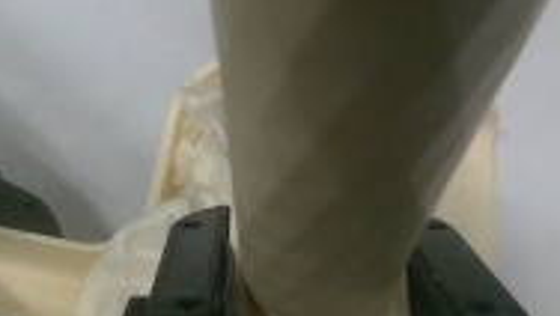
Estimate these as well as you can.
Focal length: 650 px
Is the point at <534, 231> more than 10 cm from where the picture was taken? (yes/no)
yes
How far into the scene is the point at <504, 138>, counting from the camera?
It's about 22.1 cm away.
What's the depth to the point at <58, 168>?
The point at <58, 168> sits about 21.6 cm away.
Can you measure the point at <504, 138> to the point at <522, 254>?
Roughly 4.2 cm in a straight line.
